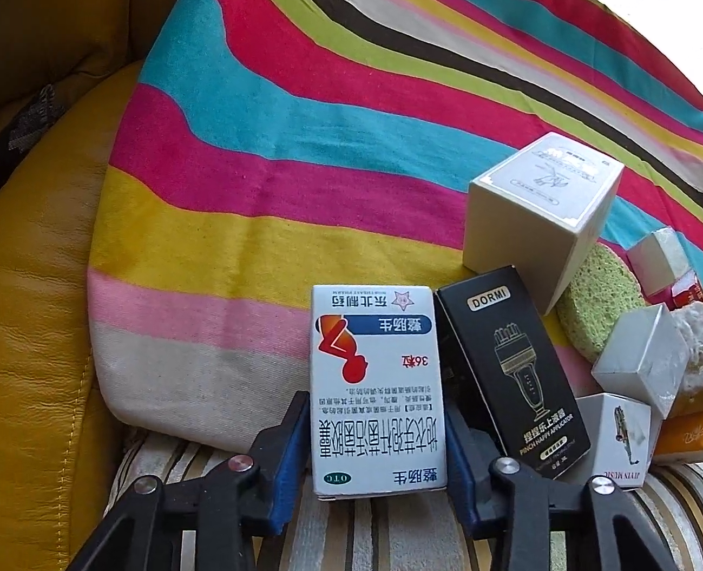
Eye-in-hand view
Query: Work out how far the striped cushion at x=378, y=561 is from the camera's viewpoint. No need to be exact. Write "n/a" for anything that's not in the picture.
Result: I'd say 8 centimeters.
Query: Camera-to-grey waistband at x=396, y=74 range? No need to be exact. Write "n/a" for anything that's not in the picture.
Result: n/a
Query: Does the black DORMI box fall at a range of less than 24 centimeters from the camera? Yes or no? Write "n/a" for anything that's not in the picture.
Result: yes
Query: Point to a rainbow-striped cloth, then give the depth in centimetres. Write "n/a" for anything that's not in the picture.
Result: x=270, y=155, 18 centimeters
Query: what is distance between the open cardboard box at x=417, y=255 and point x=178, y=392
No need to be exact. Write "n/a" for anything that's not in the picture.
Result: n/a
